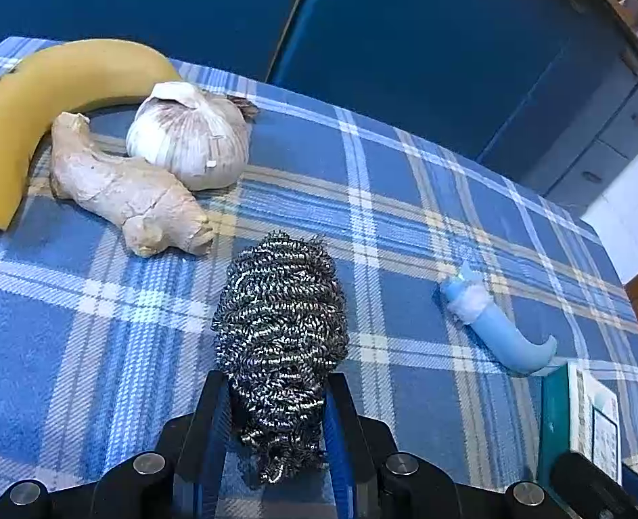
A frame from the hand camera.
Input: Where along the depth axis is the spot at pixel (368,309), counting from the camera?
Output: Roughly 17.5 centimeters.
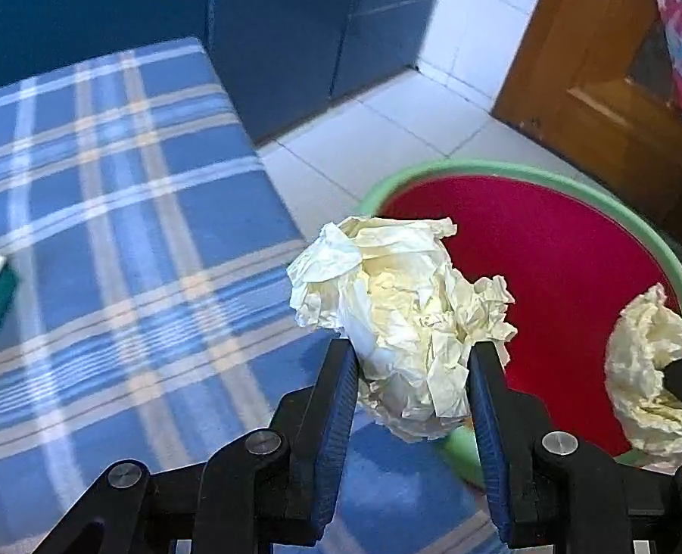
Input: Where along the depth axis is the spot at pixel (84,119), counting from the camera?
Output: Roughly 27.0 centimeters.
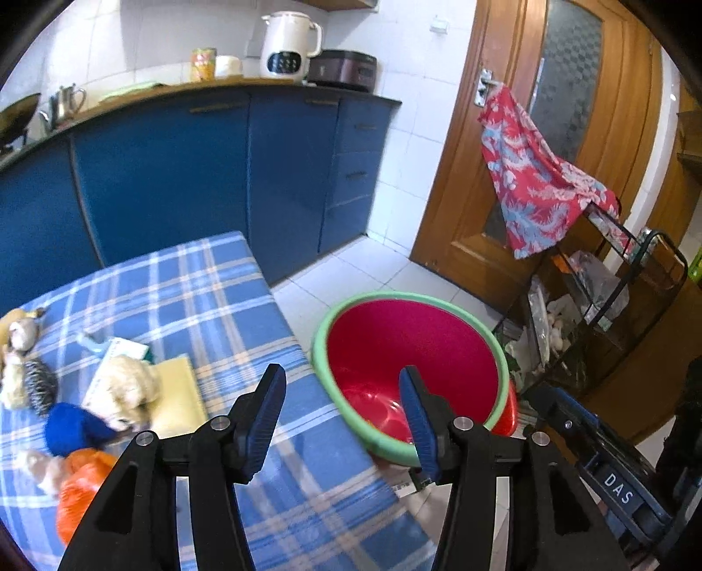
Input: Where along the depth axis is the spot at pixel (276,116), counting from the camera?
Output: Roughly 63.9 centimeters.
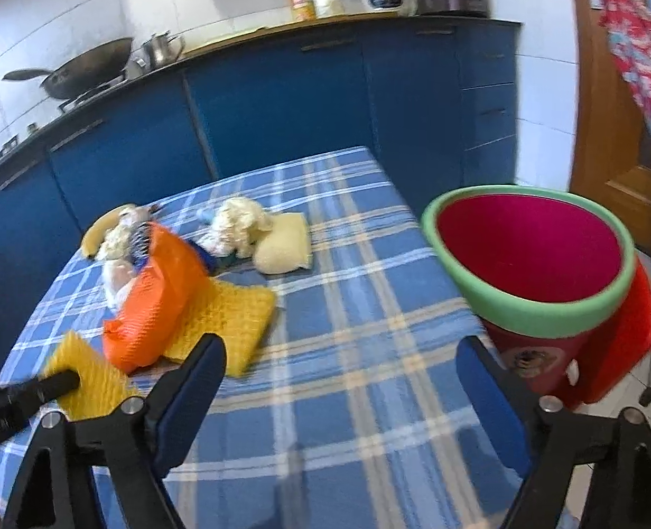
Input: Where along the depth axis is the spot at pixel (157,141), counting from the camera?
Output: Roughly 64.5 centimeters.
